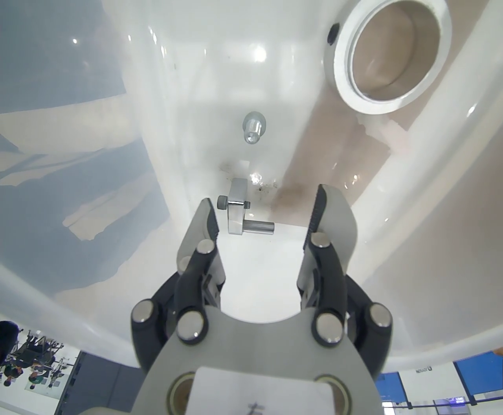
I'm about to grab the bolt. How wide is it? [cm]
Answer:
~1.3cm.
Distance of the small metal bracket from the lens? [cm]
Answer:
~11.6cm.
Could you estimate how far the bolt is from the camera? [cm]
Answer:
~10.4cm.
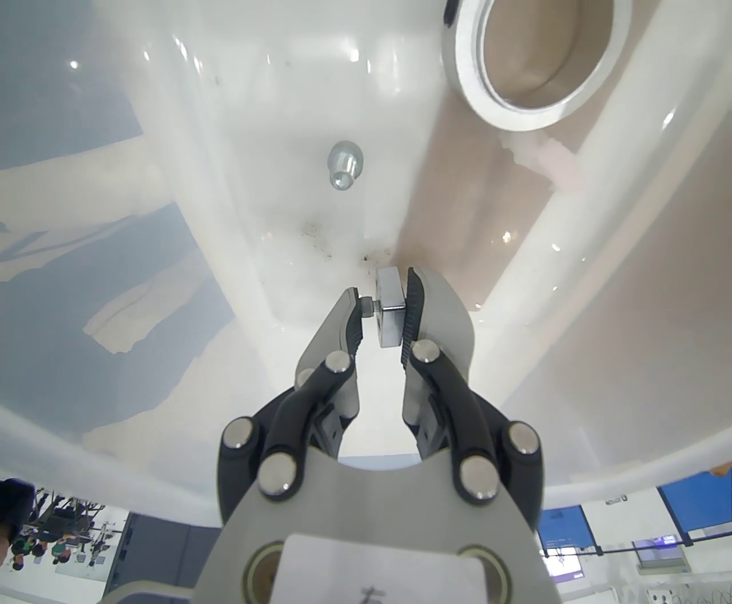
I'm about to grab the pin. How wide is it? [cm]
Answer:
~1.3cm.
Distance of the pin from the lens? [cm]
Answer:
~9.8cm.
